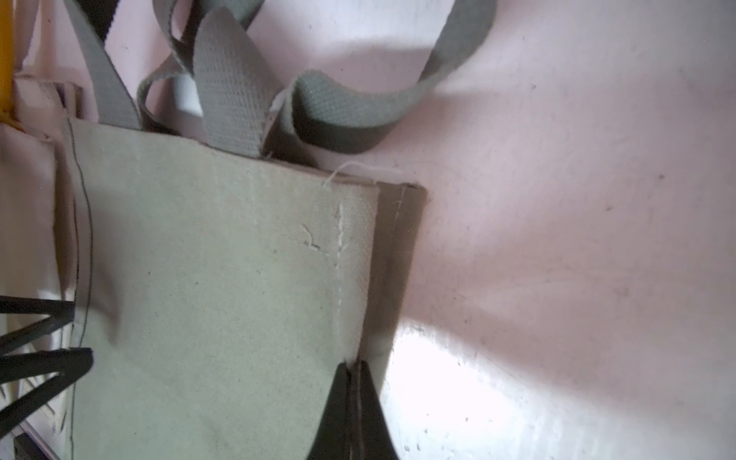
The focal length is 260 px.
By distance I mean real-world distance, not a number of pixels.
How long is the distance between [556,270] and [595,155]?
0.04m

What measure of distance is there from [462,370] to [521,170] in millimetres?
80

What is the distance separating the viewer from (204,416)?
0.495 ft

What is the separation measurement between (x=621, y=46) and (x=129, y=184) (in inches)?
9.14

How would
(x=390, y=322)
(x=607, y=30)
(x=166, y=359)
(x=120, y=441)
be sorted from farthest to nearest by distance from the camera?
(x=120, y=441) → (x=166, y=359) → (x=390, y=322) → (x=607, y=30)

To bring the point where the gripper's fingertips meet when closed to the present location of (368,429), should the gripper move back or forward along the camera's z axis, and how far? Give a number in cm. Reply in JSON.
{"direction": "back", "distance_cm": 3.2}

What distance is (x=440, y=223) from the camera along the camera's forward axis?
107 mm

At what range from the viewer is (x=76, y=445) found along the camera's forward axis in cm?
26.5

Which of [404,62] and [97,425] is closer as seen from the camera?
[404,62]

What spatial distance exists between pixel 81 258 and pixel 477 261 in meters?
0.30

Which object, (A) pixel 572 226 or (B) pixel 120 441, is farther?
(B) pixel 120 441

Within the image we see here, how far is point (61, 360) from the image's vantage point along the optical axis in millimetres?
157

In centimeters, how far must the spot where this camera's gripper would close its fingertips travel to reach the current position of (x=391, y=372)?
3.7

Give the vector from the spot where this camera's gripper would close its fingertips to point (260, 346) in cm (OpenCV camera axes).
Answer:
(-4.5, 0.0, 2.6)

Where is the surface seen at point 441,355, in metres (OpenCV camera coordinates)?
(0.038, 0.052, 0.115)

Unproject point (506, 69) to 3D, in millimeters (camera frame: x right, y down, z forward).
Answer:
(53, -53, 91)

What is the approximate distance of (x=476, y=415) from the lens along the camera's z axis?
111mm

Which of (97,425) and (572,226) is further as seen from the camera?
(97,425)

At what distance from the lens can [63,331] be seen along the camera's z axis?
0.24 meters

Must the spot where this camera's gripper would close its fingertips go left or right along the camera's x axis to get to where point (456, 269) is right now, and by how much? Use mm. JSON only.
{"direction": "right", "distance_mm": 41}

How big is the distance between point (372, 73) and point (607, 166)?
0.294 feet

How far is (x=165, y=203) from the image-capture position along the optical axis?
13.9cm

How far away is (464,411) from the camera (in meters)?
0.11

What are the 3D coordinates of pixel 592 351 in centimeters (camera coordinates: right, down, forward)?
(8.4, 4.0, 9.1)

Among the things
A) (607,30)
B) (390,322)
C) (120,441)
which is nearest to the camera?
(607,30)

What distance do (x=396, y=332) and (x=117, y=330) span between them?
21.5cm

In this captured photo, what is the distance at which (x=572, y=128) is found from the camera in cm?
8.6
